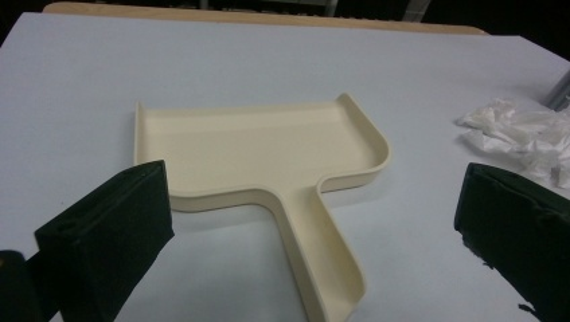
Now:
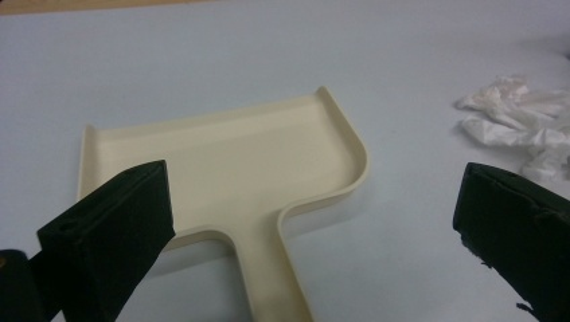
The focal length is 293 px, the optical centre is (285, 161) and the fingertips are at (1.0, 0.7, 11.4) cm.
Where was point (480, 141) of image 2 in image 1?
[480, 149]
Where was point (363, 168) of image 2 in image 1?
[385, 156]
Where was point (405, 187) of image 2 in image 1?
[418, 179]
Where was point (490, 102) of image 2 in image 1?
[485, 120]
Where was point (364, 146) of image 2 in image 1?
[386, 140]
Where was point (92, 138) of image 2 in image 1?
[141, 114]
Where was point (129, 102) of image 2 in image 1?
[172, 90]
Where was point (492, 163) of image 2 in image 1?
[492, 164]
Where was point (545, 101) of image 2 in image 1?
[531, 122]
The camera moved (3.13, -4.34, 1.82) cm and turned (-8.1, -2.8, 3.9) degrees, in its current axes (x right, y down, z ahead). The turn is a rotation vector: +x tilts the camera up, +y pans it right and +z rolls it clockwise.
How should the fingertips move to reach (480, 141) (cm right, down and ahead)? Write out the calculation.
Same point in image 1: (480, 149)
Lens distortion: small
Corrected for the turn = (480, 149) rotated by (8.1, 2.8, -3.9) degrees = (503, 91)
Shift in y = 91 - 141 = -50 px
Pixels from centre = 91 - 161 = -70 px
Depth = (focal length × move down - pixels from centre × move ahead) / shift = (293 × (-4.34) - (-70) × 1.82) / (-50) = (-1271.62 - (-127.4)) / (-50) = -1144.22 / (-50) = 22.9 cm
Right of the camera ≈ 15.5 cm
Down from the camera ≈ -1.6 cm
From the fingertips = (right, down, depth) - fingertips = (15.5, -1.6, 22.9) - (1.0, 0.7, 11.4) = (14.5, -2.3, 11.5) cm
Between the fingers? no
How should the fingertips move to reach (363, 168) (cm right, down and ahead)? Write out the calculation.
Same point in image 1: (385, 156)
Lens distortion: small
Corrected for the turn = (385, 156) rotated by (8.1, 2.8, -3.9) degrees = (401, 106)
Shift in y = 106 - 168 = -62 px
Pixels from centre = 106 - 161 = -55 px
Depth = (focal length × move down - pixels from centre × move ahead) / shift = (293 × (-4.34) - (-55) × 1.82) / (-62) = (-1271.62 - (-100.1)) / (-62) = -1171.52 / (-62) = 18.9 cm
Right of the camera = (x - centre x) × depth / focal length = (363 - 285) × 18.9 / 293 = 5.0 cm
Down from the camera = (y - centre y) × depth / focal length = (168 - 161) × 18.9 / 293 = 0.5 cm
From the fingertips = (right, down, depth) - fingertips = (5.0, 0.5, 18.9) - (1.0, 0.7, 11.4) = (4.0, -0.2, 7.5) cm
Between the fingers? no
